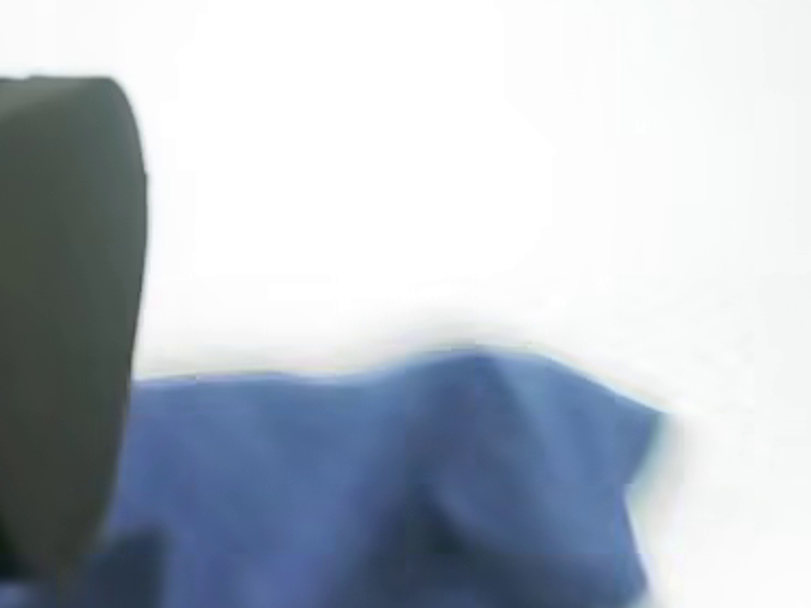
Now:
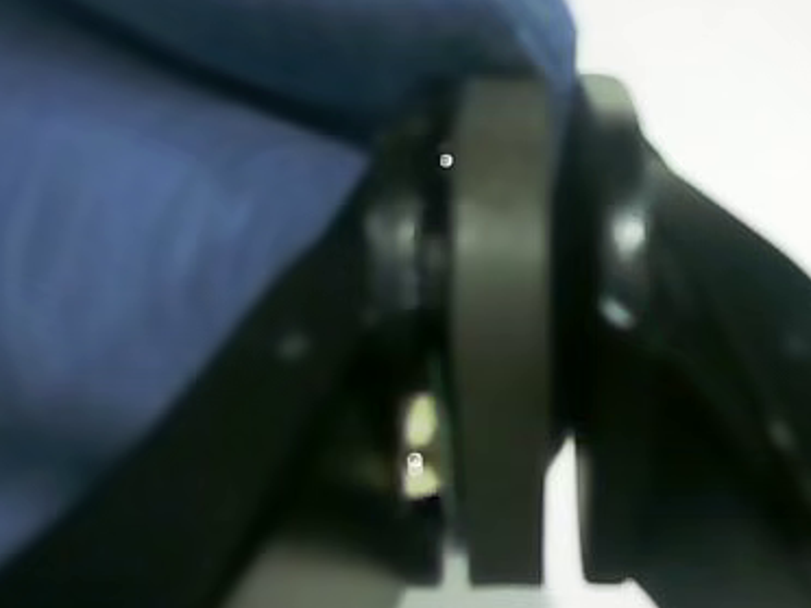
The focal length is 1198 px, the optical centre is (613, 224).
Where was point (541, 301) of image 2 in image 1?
moved
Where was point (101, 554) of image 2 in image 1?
on the gripper
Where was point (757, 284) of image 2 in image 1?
on the gripper
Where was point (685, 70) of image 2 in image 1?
out of view
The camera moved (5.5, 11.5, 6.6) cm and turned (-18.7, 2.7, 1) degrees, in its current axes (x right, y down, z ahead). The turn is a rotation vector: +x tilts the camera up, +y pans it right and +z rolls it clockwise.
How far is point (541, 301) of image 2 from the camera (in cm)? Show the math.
Match in image 1: it moved, so can't triangulate
Depth ≈ 9.4 cm
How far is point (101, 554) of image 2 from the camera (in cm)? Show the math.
Match in image 1: it moves with the camera, so can't triangulate
Depth ≈ 6.4 cm
